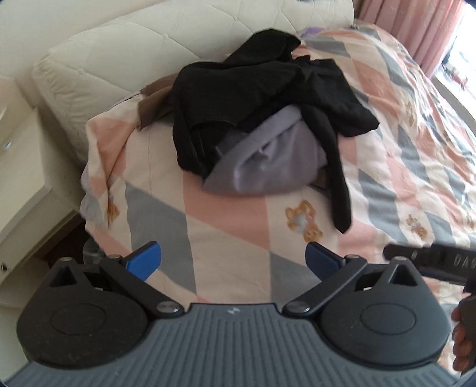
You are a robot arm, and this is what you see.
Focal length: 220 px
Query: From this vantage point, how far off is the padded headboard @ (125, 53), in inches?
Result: The padded headboard @ (125, 53) lies at roughly 15.6 in from the camera.
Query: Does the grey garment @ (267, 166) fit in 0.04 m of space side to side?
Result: no
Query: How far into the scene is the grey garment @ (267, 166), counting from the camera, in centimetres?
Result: Relative to the camera, the grey garment @ (267, 166) sits at a depth of 31.3 cm.
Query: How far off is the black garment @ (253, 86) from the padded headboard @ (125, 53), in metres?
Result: The estimated distance from the black garment @ (253, 86) to the padded headboard @ (125, 53) is 0.354 m.
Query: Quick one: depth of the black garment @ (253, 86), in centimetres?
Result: The range from the camera to the black garment @ (253, 86) is 29.9 cm.
